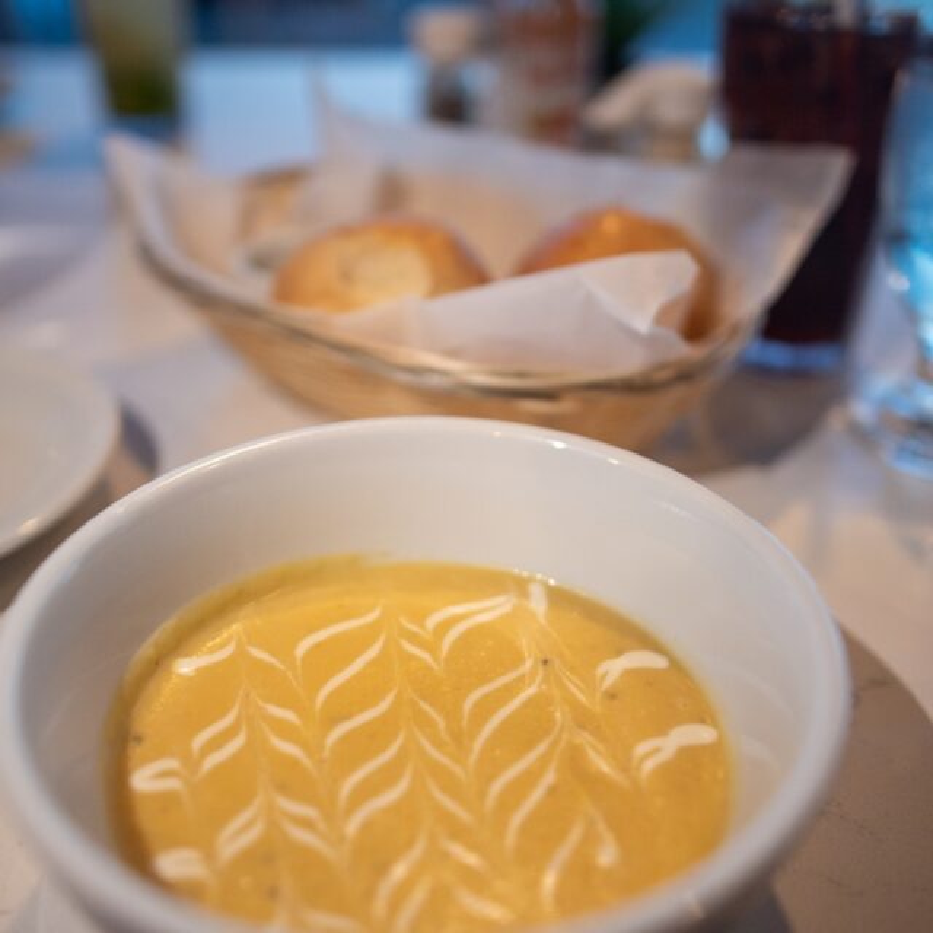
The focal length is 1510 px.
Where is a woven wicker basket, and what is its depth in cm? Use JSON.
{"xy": [429, 387], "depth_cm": 50.4}
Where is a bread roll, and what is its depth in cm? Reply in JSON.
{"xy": [376, 266], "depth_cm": 57.4}
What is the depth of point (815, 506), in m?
0.541
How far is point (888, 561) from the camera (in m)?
0.515
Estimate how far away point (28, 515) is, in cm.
47.5
